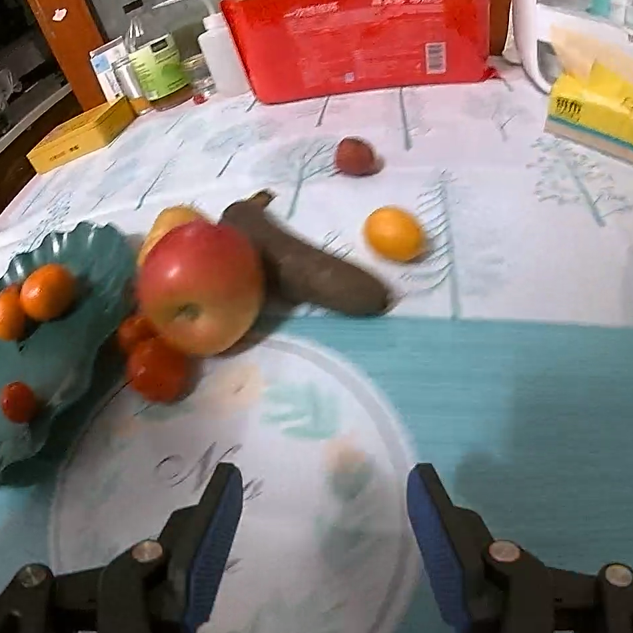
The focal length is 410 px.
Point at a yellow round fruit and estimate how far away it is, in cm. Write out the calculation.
Location: (394, 234)
Edge pixels: (373, 212), (418, 257)
Span in the image = sqrt((418 - 373)^2 + (257 - 212)^2) = 64 px
True span ≈ 3.6 cm
Depth = focal length * true span / span in the image = 410 * 3.6 / 64 = 23.1 cm
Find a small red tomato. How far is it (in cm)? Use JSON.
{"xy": [20, 406], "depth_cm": 21.2}
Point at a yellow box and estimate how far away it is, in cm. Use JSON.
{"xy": [94, 128], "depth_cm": 45.8}
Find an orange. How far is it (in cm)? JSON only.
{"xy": [46, 297], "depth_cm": 24.6}
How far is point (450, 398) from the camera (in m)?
0.185
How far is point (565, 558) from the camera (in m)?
0.135
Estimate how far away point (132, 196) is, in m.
0.358
